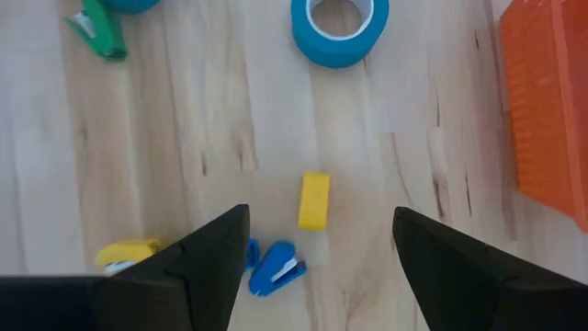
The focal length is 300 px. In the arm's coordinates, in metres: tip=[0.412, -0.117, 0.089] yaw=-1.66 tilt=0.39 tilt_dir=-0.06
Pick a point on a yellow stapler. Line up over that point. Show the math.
Yellow stapler: pixel (313, 199)
Spot straight below the gripper: (312, 199)
Offset right in the picture: about 0.001 m
Offset up in the picture: about 0.000 m
Picture right, in the arm's axes = (cos(yaw), sin(yaw)) = (cos(-1.66), sin(-1.66)) = (-0.089, -0.996)
Picture up, in the arm's axes = (-sin(yaw), cos(yaw)) = (0.996, -0.089)
Move = offset right * picture right + offset up * picture up = 0.001 * (-0.089, -0.996) + 0.000 * (0.996, -0.089) = (0.000, -0.001) m
Target = tip + move = (0.412, -0.117) + (0.000, -0.001) = (0.412, -0.118) m
Length of the move = sqrt(0.000^2 + (-0.001)^2) = 0.001 m
Lined up to begin with (within 0.02 m)? 0.001 < 0.02, so yes
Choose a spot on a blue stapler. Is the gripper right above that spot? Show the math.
Blue stapler: pixel (275, 268)
Spot straight below the gripper: (312, 199)
Offset right in the picture: about -0.024 m
Offset up in the picture: about -0.044 m
Picture right, in the arm's axes = (cos(yaw), sin(yaw)) = (cos(-1.66), sin(-1.66)) = (-0.089, -0.996)
Picture up, in the arm's axes = (-sin(yaw), cos(yaw)) = (0.996, -0.089)
Move = offset right * picture right + offset up * picture up = -0.024 * (-0.089, -0.996) + (-0.044) * (0.996, -0.089) = (-0.042, 0.028) m
Target = tip + move = (0.412, -0.117) + (-0.042, 0.028) = (0.370, -0.089) m
Length of the move = sqrt((-0.042)^2 + 0.028^2) = 0.050 m
Lined up (within 0.02 m)? 0.050 >= 0.02, so no
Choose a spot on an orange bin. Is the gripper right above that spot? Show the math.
Orange bin: pixel (551, 109)
Spot straight below the gripper: (312, 199)
Offset right in the picture: about 0.130 m
Offset up in the picture: about 0.052 m
Picture right, in the arm's axes = (cos(yaw), sin(yaw)) = (cos(-1.66), sin(-1.66)) = (-0.089, -0.996)
Picture up, in the arm's axes = (-sin(yaw), cos(yaw)) = (0.996, -0.089)
Move = offset right * picture right + offset up * picture up = 0.130 * (-0.089, -0.996) + 0.052 * (0.996, -0.089) = (0.040, -0.134) m
Target = tip + move = (0.412, -0.117) + (0.040, -0.134) = (0.452, -0.251) m
Length of the move = sqrt(0.040^2 + (-0.134)^2) = 0.140 m
Lined up (within 0.02 m)? 0.140 >= 0.02, so no
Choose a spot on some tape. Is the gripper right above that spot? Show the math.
Tape: pixel (339, 27)
Spot straight below the gripper: (312, 199)
Offset right in the picture: about 0.019 m
Offset up in the picture: about 0.119 m
Picture right, in the arm's axes = (cos(yaw), sin(yaw)) = (cos(-1.66), sin(-1.66)) = (-0.089, -0.996)
Picture up, in the arm's axes = (-sin(yaw), cos(yaw)) = (0.996, -0.089)
Move = offset right * picture right + offset up * picture up = 0.019 * (-0.089, -0.996) + 0.119 * (0.996, -0.089) = (0.117, -0.030) m
Target = tip + move = (0.412, -0.117) + (0.117, -0.030) = (0.529, -0.147) m
Length of the move = sqrt(0.117^2 + (-0.030)^2) = 0.121 m
Lined up (within 0.02 m)? 0.121 >= 0.02, so no
